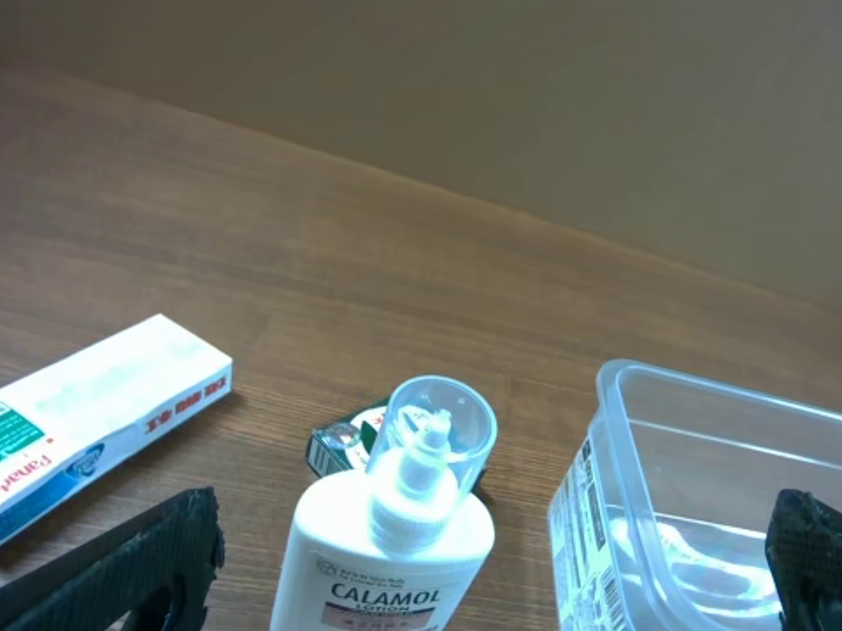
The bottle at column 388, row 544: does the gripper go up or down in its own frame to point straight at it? down
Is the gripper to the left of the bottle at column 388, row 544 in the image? nope
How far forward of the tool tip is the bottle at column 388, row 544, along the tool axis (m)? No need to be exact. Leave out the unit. 0.04
